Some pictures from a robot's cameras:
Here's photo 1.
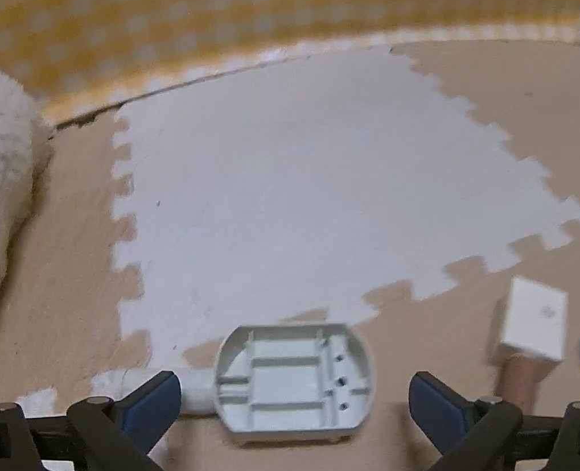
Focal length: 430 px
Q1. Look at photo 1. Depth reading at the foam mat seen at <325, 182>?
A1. 272 millimeters.

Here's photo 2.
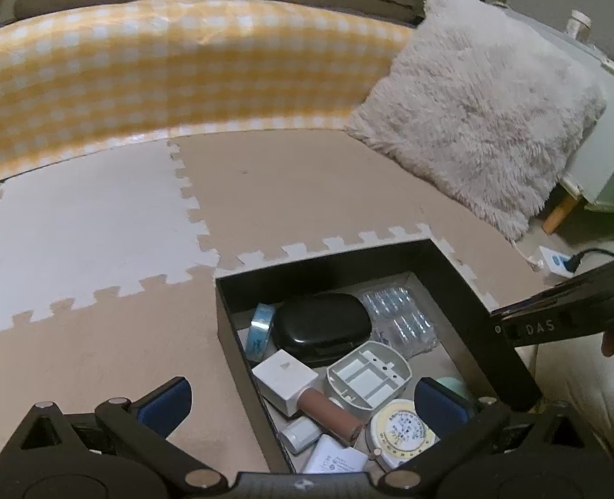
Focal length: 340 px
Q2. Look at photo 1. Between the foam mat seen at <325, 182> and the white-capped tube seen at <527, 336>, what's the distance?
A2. 157 millimeters.

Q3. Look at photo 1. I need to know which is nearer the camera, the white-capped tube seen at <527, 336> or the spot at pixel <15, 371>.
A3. The white-capped tube seen at <527, 336>.

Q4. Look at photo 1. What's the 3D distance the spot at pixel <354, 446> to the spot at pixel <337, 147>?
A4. 205 millimeters.

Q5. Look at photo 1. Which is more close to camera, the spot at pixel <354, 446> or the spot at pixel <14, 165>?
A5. The spot at pixel <354, 446>.

